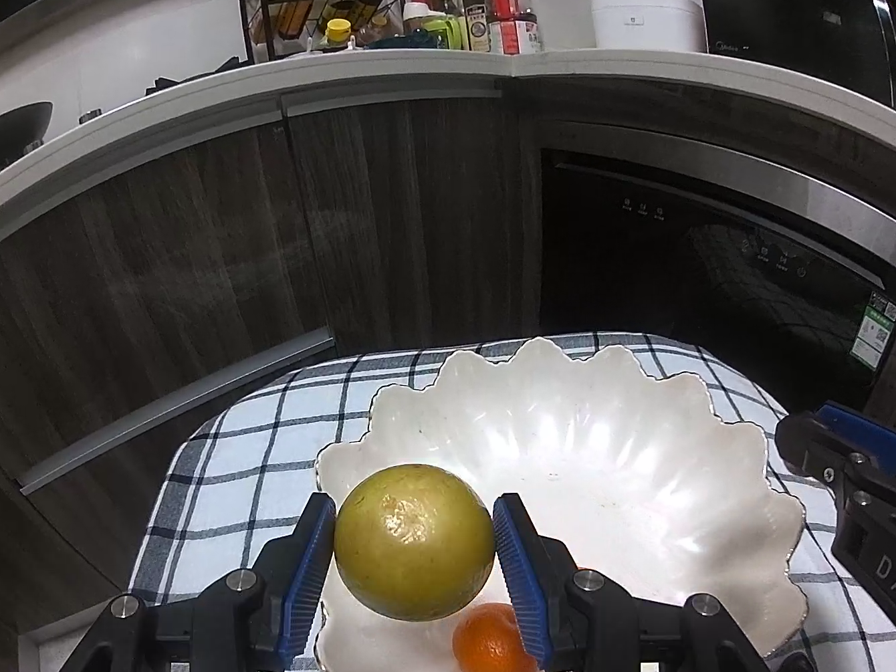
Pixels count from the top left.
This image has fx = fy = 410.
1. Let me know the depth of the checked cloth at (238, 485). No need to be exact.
31 cm
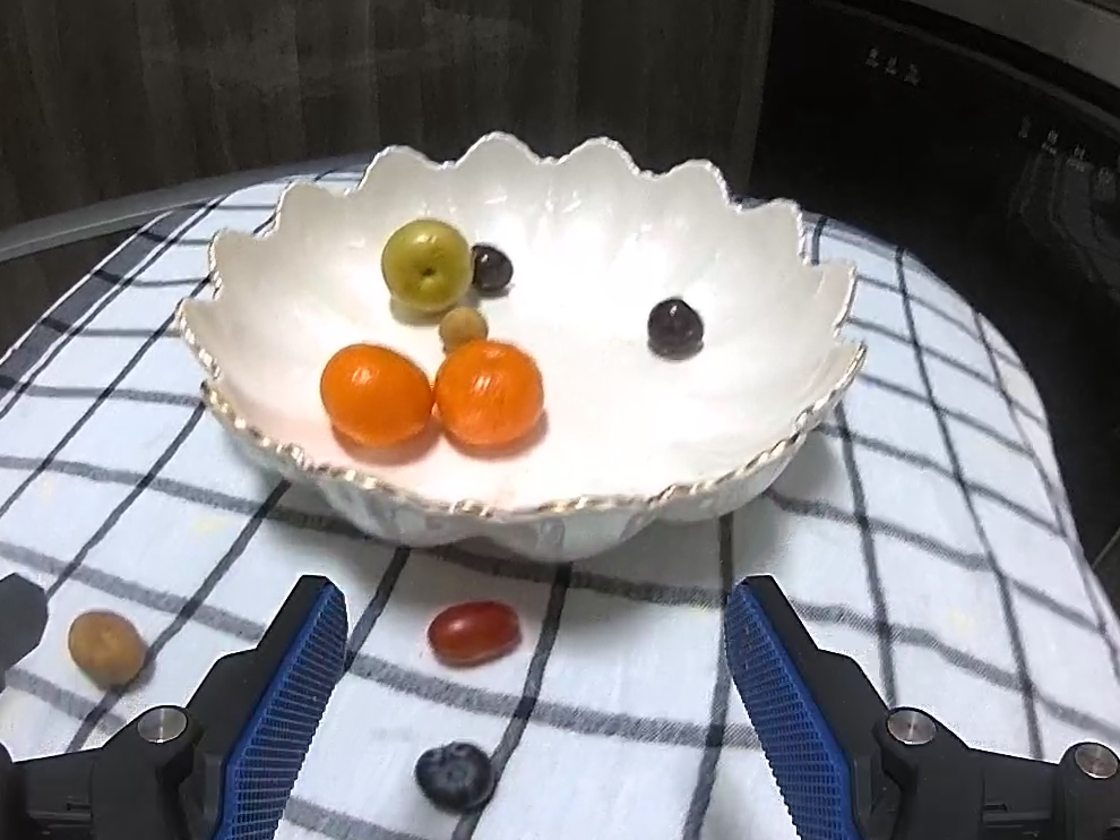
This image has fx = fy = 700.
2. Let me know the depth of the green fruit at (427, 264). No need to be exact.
34 cm
